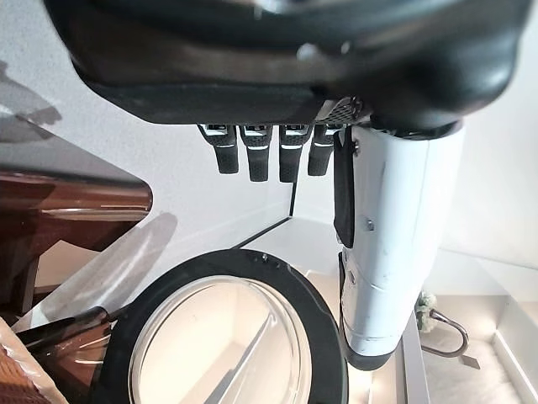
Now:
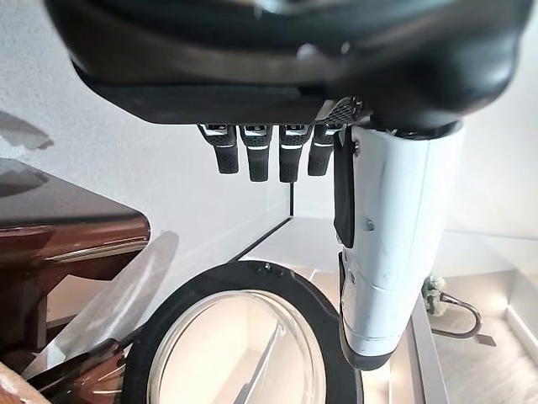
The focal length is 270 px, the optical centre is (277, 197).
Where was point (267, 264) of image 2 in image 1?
[264, 255]
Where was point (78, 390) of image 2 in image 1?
[58, 355]
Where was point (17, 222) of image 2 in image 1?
[17, 168]
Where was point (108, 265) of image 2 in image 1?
[104, 233]
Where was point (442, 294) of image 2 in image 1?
[432, 310]
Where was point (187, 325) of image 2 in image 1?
[176, 306]
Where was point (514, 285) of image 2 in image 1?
[504, 311]
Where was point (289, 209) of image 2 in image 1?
[289, 209]
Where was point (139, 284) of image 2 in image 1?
[132, 262]
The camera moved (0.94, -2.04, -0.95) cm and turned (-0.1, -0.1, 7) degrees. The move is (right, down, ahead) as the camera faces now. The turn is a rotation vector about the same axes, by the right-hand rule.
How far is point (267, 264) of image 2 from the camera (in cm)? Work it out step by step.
Match in image 1: (264, 255)
Lens distortion: small
Corrected for the turn = (264, 255) rotated by (0.1, 0.1, -7) degrees = (272, 256)
Shift in y = 256 - 264 = -8 px, too small to triangulate
Depth ≈ 57.8 cm
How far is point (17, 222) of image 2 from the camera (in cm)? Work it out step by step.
Match in image 1: (17, 168)
Lens distortion: small
Corrected for the turn = (17, 168) rotated by (0.1, 0.1, -7) degrees = (16, 199)
Shift in y = 199 - 222 = -23 px
Pixels from centre = 199 - 197 = 2 px
Depth = (focal length · move down - pixels from centre · move ahead) / shift = (270 · (-2.04) - 2 · (-0.95)) / (-23) = (-550.8 - (-1.9)) / (-23) = -548.9 / (-23) = 23.9 cm
